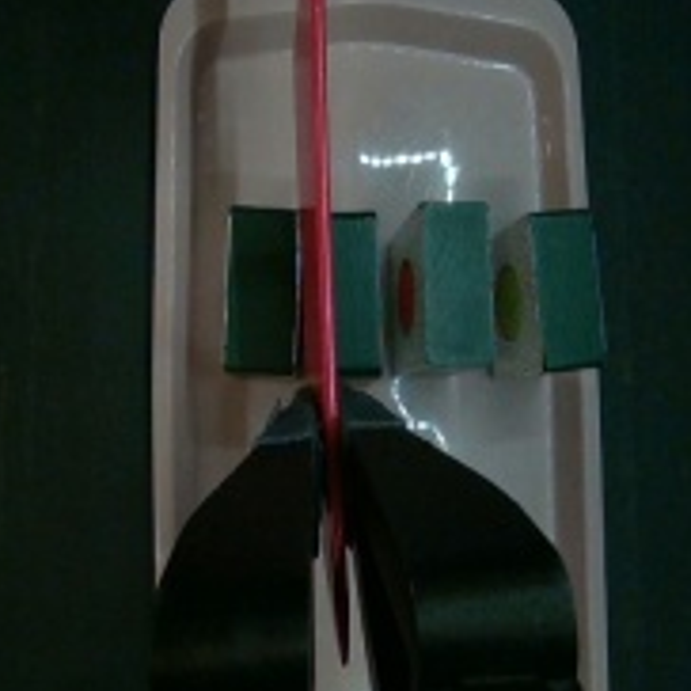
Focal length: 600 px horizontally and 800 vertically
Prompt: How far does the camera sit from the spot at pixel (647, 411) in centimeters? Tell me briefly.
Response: I'd estimate 26.9 cm.

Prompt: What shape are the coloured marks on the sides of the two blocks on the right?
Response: They look like ovals.

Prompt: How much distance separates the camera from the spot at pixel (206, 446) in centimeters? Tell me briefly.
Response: 23.4 cm from the camera.

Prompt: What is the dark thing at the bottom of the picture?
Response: It is the pair of black jaws of a gripper.

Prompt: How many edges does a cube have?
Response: Twelve edges

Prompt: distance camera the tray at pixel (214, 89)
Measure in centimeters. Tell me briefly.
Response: Roughly 24.6 cm from the viewpoint.

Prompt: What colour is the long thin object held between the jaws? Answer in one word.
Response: Red

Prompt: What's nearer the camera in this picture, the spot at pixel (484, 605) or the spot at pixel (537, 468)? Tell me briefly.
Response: The spot at pixel (484, 605) is closer to the camera.

